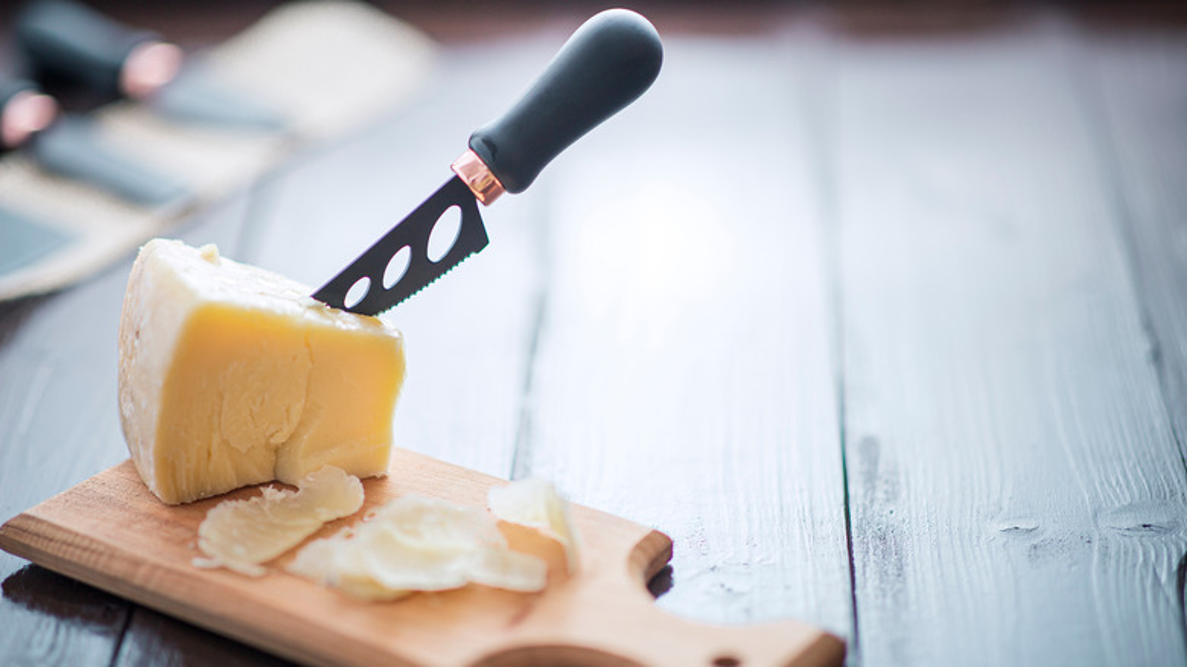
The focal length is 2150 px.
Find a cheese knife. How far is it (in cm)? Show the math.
Position in the image: (509, 159)
Endpoints: (341, 308), (649, 25)
Apparent span = sqrt((649 - 341)^2 + (308 - 25)^2) = 418 px
True span: about 15.2 cm
Depth = focal length * true span / apparent span = 2150 * 15.2 / 418 = 78.2 cm
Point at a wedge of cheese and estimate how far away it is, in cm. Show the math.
Position in the image: (247, 376)
Endpoints: (119, 337), (390, 422)
Apparent span = sqrt((390 - 119)^2 + (422 - 337)^2) = 284 px
True span: about 10.4 cm
Depth = focal length * true span / apparent span = 2150 * 10.4 / 284 = 78.7 cm
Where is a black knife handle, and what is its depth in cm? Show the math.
Position in the image: (571, 96)
Endpoints: (490, 169), (650, 23)
Apparent span = sqrt((650 - 490)^2 + (169 - 23)^2) = 217 px
True span: about 7.9 cm
Depth = focal length * true span / apparent span = 2150 * 7.9 / 217 = 78.3 cm
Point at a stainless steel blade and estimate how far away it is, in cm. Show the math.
Position in the image: (417, 258)
Endpoints: (334, 306), (477, 204)
Apparent span = sqrt((477 - 334)^2 + (306 - 204)^2) = 176 px
True span: about 6.6 cm
Depth = focal length * true span / apparent span = 2150 * 6.6 / 176 = 80.6 cm
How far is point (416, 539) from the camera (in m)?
0.76
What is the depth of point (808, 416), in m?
0.91
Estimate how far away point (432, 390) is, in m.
0.93
